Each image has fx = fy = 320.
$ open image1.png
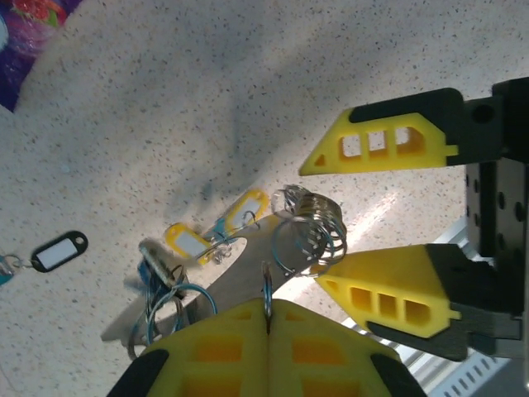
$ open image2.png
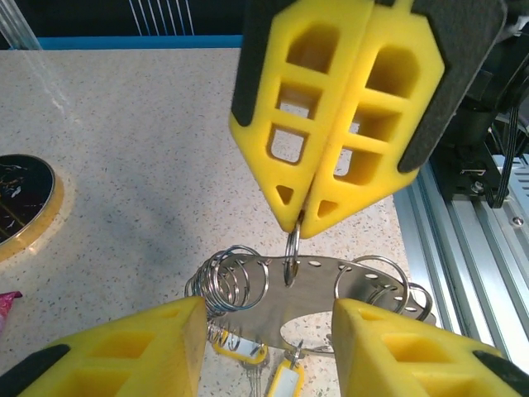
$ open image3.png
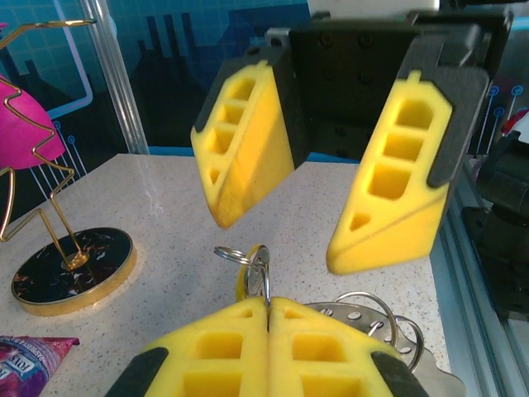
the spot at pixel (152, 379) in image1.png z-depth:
56 millimetres.
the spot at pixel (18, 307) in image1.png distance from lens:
277 millimetres.
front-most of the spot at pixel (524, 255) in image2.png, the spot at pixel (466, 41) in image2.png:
The spot at pixel (466, 41) in image2.png.
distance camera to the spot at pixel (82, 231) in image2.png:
355 millimetres.
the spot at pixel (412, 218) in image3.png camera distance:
89 millimetres.
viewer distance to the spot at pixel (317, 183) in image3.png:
603 millimetres.
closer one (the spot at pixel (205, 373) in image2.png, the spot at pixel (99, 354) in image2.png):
The spot at pixel (99, 354) in image2.png.
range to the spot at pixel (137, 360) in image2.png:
61 millimetres.
